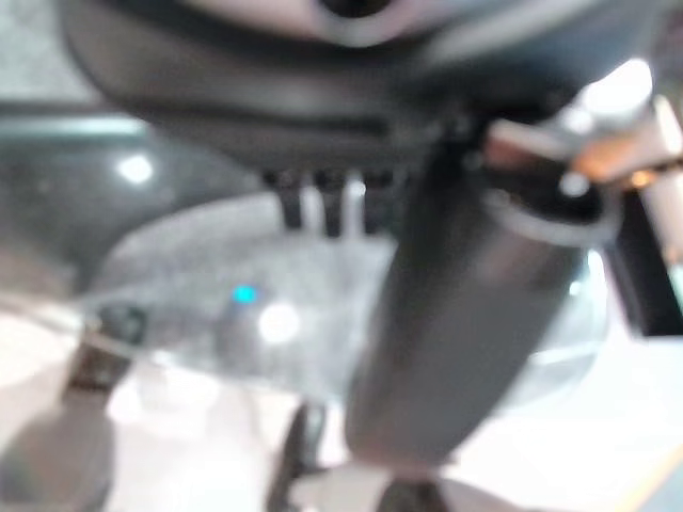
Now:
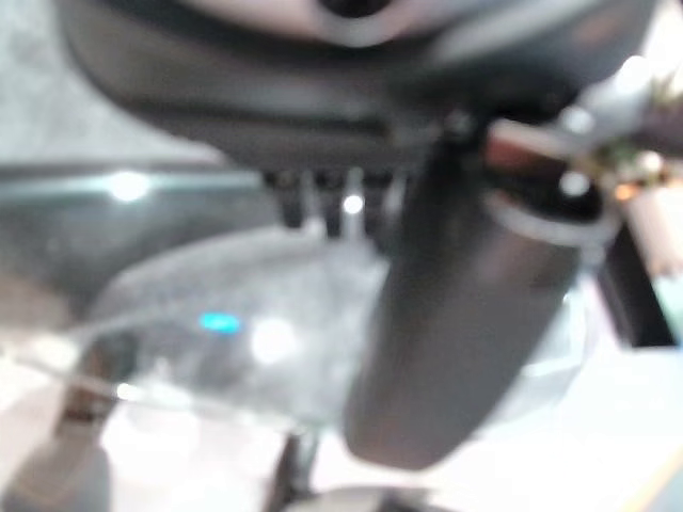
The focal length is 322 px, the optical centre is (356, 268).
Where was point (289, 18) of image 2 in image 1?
on the gripper
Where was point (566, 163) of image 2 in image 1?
on the gripper
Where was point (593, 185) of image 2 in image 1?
on the gripper
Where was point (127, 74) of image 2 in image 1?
on the gripper
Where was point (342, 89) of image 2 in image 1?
on the gripper
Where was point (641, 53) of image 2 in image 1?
on the gripper
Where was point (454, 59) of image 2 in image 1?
on the gripper
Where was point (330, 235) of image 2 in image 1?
on the gripper
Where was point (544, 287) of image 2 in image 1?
on the gripper
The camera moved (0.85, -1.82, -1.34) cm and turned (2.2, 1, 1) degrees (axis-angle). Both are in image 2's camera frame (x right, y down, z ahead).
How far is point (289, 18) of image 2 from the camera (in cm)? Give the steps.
In image 1: it moves with the camera, so can't triangulate
Depth by eye ≈ 4.9 cm
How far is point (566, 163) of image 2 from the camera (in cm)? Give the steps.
In image 1: it moves with the camera, so can't triangulate
Depth by eye ≈ 5.7 cm
